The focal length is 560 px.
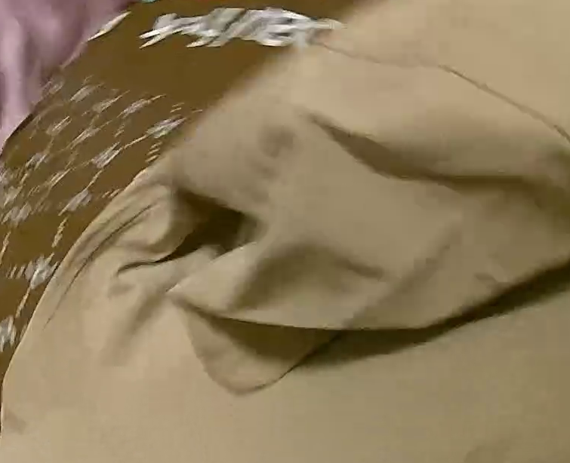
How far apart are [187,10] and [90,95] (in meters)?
0.170

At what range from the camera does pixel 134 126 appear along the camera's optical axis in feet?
1.522

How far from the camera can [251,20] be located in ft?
1.706

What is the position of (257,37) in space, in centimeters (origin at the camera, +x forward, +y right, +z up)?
(47.8, -2.1, 17.4)

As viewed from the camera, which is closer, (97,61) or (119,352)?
(119,352)

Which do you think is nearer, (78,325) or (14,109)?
(78,325)

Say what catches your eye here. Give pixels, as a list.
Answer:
- large tan garment (371, 304)

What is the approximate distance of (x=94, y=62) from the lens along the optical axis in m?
0.714

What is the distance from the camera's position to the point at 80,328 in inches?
10.44

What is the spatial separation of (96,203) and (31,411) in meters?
0.183

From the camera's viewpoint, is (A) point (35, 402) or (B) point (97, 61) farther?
(B) point (97, 61)

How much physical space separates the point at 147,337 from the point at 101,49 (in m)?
0.643

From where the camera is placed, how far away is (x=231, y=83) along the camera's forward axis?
426 mm

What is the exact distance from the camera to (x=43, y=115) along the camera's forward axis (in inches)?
26.13

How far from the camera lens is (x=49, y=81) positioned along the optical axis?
800 mm

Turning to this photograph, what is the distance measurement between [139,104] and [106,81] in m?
0.146

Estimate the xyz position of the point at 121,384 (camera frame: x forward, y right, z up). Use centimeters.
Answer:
(22.9, -7.1, -6.5)

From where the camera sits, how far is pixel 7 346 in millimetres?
318
